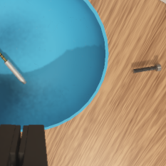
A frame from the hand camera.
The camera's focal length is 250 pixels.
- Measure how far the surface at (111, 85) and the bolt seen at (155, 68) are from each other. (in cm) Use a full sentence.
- The actual distance between the surface at (111, 85) and the bolt seen at (155, 68) is close to 5.6 cm.
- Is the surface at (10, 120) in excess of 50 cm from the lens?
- No
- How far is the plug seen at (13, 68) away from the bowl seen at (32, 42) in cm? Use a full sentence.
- From the plug seen at (13, 68) to the bowl seen at (32, 42) it is 3.7 cm.
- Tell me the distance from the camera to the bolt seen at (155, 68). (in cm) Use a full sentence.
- In this image, the depth of the bolt seen at (155, 68) is roughly 32.0 cm.
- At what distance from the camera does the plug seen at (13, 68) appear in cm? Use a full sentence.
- Measured from the camera, the plug seen at (13, 68) is 28.3 cm away.
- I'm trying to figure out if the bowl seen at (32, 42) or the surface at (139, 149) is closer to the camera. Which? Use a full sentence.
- Of the two, the bowl seen at (32, 42) and the surface at (139, 149), the one nearest the camera is the bowl seen at (32, 42).
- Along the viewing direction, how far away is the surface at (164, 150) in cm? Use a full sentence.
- The surface at (164, 150) is at a depth of 38.4 cm.
